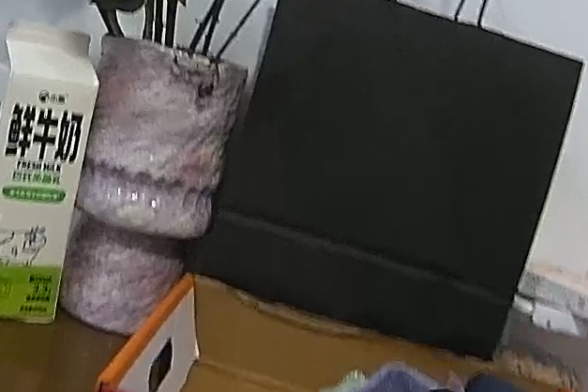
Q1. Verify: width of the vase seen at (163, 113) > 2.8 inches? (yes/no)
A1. Yes

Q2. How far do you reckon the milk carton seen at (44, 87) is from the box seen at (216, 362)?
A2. 10.1 inches

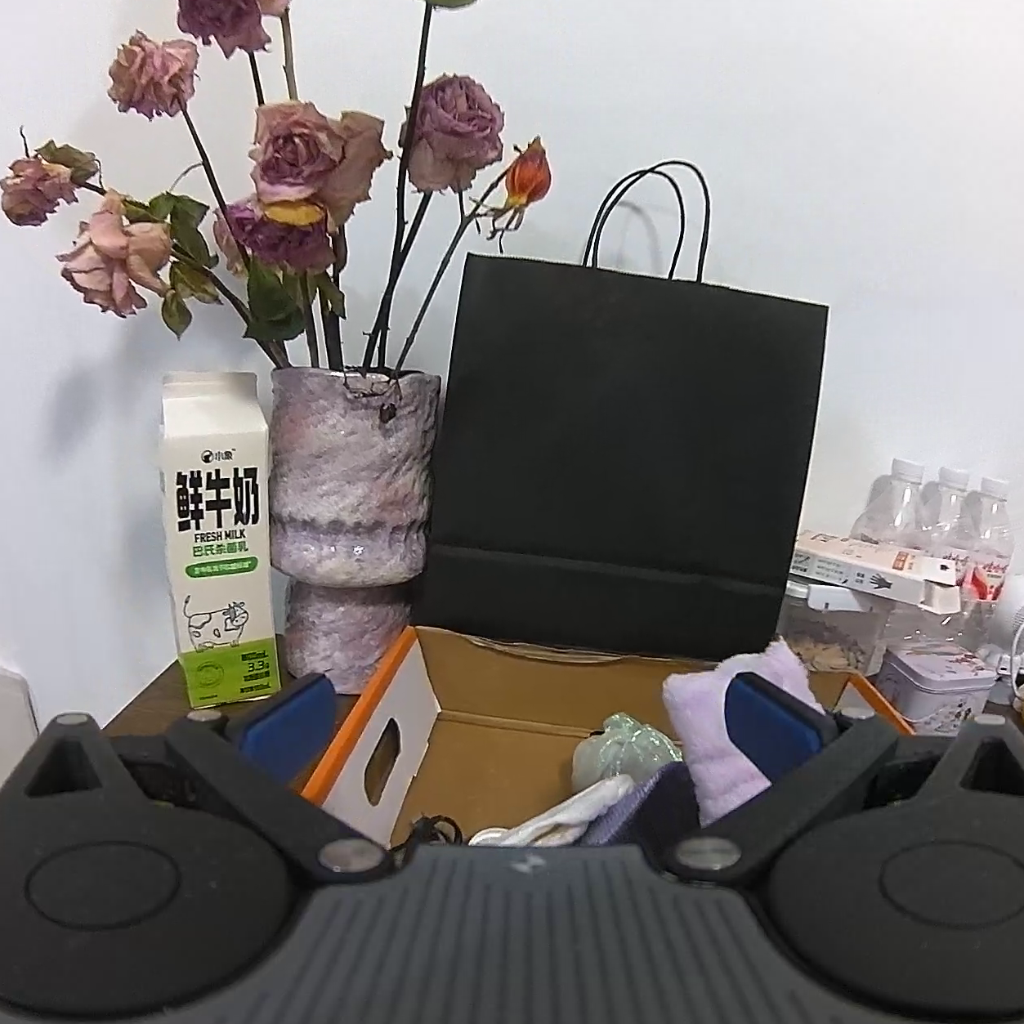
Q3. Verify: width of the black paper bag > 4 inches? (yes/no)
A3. Yes

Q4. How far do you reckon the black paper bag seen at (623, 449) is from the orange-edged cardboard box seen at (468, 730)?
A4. 8.7 inches

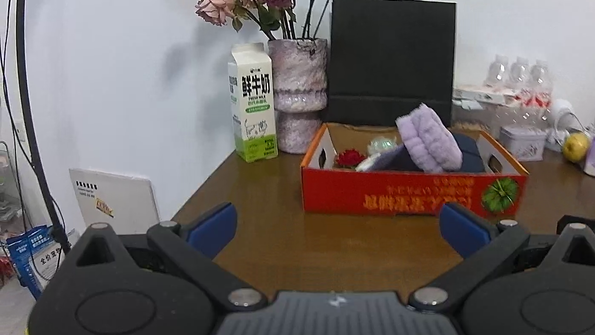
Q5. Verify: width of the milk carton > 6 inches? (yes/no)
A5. No

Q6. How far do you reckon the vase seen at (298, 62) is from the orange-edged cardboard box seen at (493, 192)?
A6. 16.7 inches

